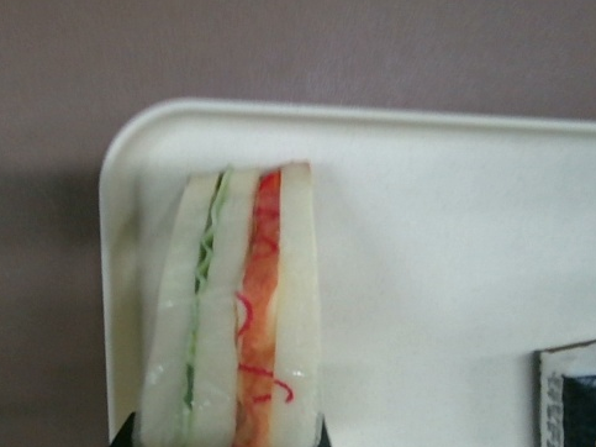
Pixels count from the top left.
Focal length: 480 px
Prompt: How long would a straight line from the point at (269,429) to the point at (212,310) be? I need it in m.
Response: 0.035 meters

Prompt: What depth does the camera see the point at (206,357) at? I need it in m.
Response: 0.122 meters

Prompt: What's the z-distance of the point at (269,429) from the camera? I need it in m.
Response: 0.113 meters

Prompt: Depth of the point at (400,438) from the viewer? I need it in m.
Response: 0.208 meters

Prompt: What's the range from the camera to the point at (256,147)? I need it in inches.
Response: 7.3 inches

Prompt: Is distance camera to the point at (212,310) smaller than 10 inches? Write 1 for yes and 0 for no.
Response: 1

